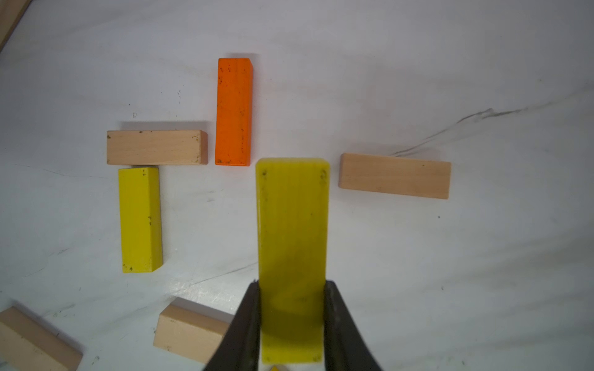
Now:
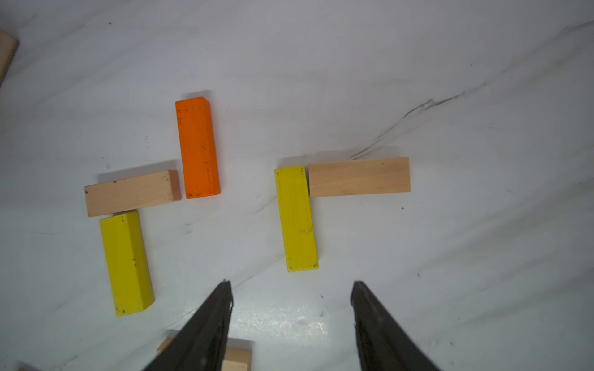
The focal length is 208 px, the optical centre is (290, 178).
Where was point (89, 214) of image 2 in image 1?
[108, 161]
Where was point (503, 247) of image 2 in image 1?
[535, 276]
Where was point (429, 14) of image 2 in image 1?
[504, 16]
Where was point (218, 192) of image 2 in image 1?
[248, 164]
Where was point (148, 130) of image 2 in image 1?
[183, 84]
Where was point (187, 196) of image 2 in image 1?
[216, 161]
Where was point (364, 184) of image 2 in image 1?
[405, 184]
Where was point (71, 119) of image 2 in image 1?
[102, 57]
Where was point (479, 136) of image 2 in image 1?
[532, 157]
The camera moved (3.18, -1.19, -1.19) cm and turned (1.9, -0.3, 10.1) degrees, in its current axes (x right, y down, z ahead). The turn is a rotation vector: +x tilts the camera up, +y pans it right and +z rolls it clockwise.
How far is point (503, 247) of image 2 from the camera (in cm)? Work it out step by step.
Match in image 1: (535, 276)
Lens distortion: small
Corrected for the turn = (535, 276) rotated by (-1.9, 0.3, -10.1) degrees = (555, 239)
Shift in x = 555 − 503 = 52 px
Pixels from centre = 555 − 290 = 265 px
Depth = (focal length × move right − pixels from centre × move ahead) / shift = (208 × 3.18 − 265 × (-1.19)) / 52 = (661.44 − (-315.35)) / 52 = 976.79 / 52 = 18.8 cm
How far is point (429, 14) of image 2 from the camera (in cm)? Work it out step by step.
Match in image 1: (504, 16)
Lens distortion: small, but non-square pixels can throw off triangulation
Depth ≈ 20.1 cm
